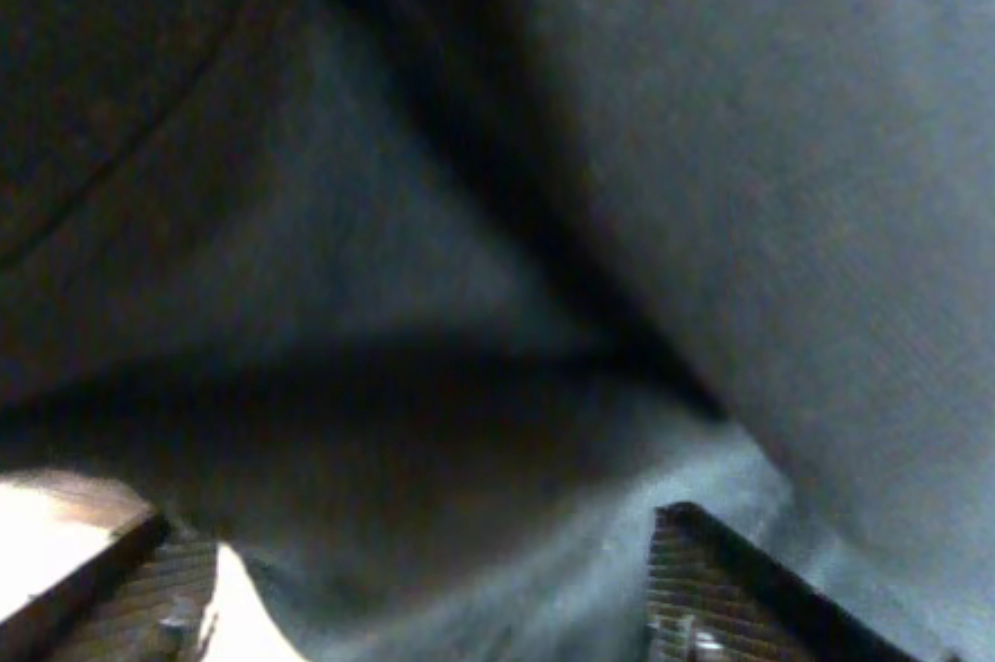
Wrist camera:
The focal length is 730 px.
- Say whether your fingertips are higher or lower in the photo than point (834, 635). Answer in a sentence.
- The fingertips are higher in the photo.
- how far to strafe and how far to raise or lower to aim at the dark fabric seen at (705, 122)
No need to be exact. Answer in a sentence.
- Go 1 inch to the right and 2 inches up.
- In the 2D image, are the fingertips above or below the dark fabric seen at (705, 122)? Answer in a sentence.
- The fingertips appear below the dark fabric seen at (705, 122) in the 2D image.
